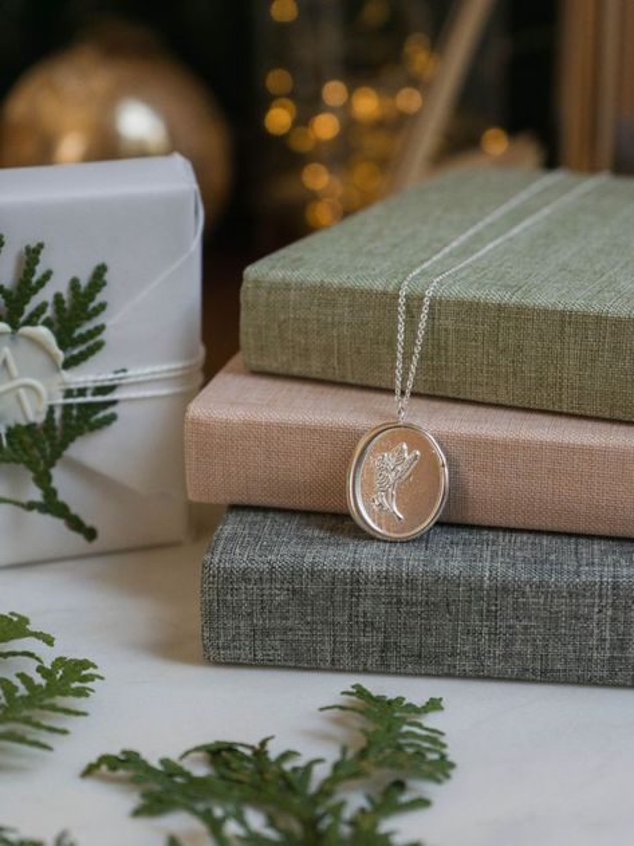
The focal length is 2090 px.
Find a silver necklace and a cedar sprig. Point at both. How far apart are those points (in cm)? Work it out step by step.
Silver necklace: at (401, 444), depth ≈ 39.3 cm
Cedar sprig: at (79, 318), depth ≈ 41.5 cm
Difference in the image plane ≈ 6.8 cm
Depth difference = 41.5 - 39.3 = 2.2 cm
Distance = √(difference in the image plane² + depth difference²) = √(6.8² + 2.2²) = 7.1 cm
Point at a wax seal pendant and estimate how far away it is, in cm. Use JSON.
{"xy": [397, 481], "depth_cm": 39.3}
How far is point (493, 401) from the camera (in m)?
0.41
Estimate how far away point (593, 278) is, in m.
0.41
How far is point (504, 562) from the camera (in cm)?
38.5
